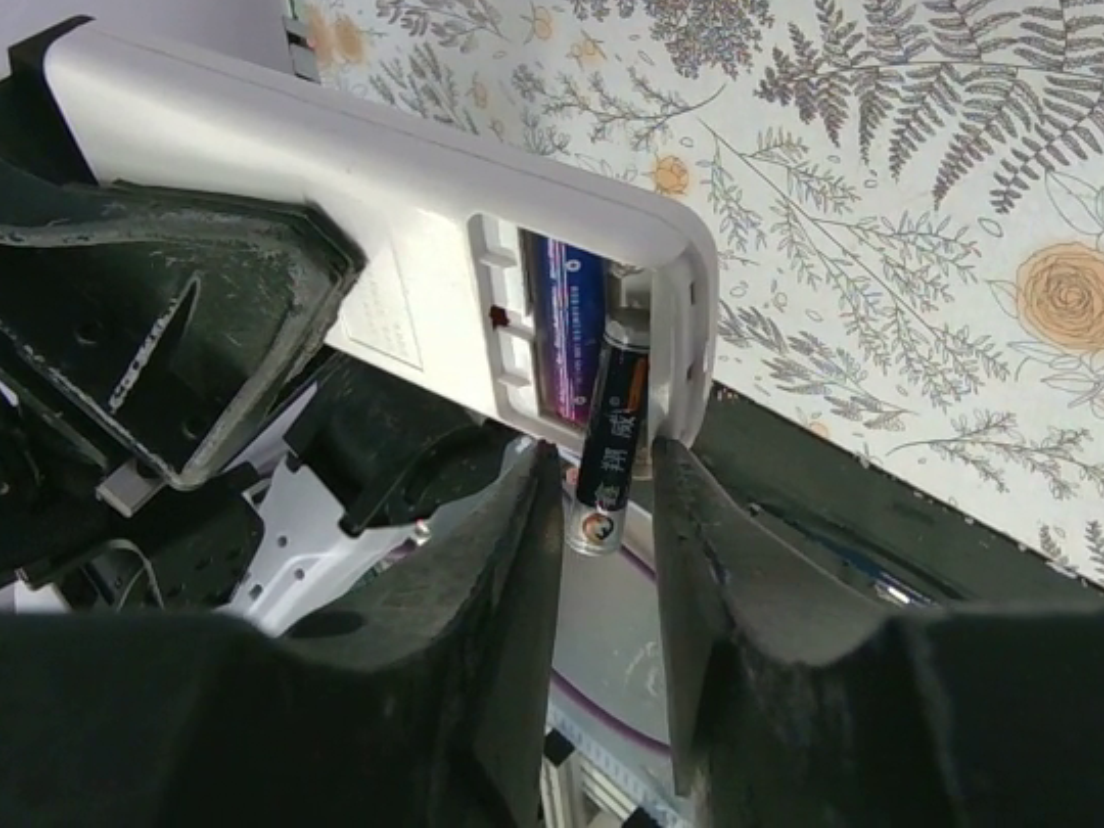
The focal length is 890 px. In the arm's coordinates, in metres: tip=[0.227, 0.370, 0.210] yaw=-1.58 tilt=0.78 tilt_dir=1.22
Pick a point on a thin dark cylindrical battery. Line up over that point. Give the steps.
Thin dark cylindrical battery: pixel (624, 366)
Where the gripper would land: (1067, 113)
Offset right in the picture ~ 0.003 m
Offset up in the picture ~ 0.020 m (measured in the arm's xy plane; from this camera angle, the point appears below the landing spot)
Picture right, in the arm's axes = (cos(yaw), sin(yaw)) = (cos(-1.58), sin(-1.58)) = (-0.009, -1.000)
Picture up, in the arm's axes = (-sin(yaw), cos(yaw)) = (1.000, -0.009)
Move = offset right * picture right + offset up * picture up = 0.003 * (-0.009, -1.000) + 0.020 * (1.000, -0.009) = (0.020, -0.003) m
New position = tip + move = (0.227, 0.370) + (0.020, -0.003) = (0.247, 0.367) m
Length of the move = sqrt(0.020**2 + (-0.003)**2) = 0.02022 m
Already lined up (within 0.02 m)? 0.02022 >= 0.02, so no
